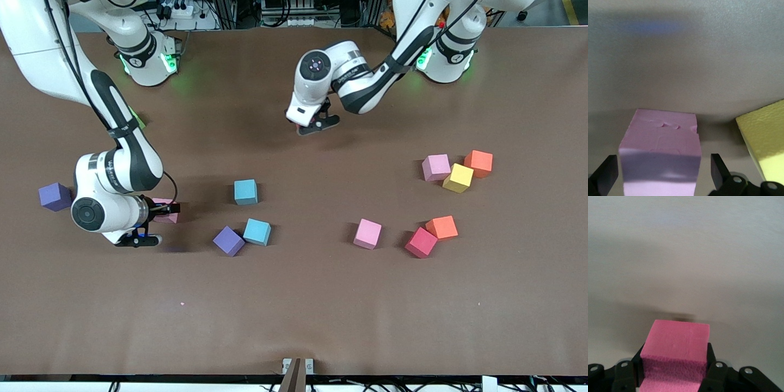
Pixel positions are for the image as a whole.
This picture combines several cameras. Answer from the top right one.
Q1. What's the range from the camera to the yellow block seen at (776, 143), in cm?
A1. 13.1

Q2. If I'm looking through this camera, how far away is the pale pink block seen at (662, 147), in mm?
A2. 121

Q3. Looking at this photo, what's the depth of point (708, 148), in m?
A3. 0.190

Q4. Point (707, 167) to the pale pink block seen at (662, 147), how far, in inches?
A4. 4.2

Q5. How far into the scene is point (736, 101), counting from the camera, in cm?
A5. 16.3

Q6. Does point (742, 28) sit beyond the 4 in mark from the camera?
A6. yes

